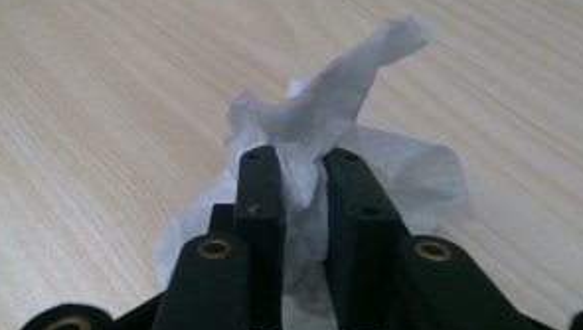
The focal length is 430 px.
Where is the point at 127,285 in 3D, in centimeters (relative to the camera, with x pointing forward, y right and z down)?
(12.8, -5.0, 3.7)

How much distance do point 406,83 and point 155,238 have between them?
0.104 meters

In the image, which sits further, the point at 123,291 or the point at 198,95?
the point at 198,95

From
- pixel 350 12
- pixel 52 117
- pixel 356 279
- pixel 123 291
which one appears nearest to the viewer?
pixel 356 279

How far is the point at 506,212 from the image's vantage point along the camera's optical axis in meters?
0.142

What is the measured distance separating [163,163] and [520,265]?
0.117 metres

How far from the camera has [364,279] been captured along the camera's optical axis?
7.6cm

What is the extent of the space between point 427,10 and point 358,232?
13.3 cm

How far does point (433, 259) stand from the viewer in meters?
0.068

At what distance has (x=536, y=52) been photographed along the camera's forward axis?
16.9 centimetres

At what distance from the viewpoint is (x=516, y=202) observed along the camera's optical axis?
14.4cm

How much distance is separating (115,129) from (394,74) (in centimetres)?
10.4

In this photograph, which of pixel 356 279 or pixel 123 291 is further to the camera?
pixel 123 291

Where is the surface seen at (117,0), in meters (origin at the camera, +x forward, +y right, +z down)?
(0.174, -0.074, -0.070)

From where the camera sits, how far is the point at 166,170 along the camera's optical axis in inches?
5.66

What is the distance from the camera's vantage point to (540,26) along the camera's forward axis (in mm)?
174

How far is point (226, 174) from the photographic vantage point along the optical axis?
0.137m

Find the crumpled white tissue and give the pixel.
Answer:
[331, 97]
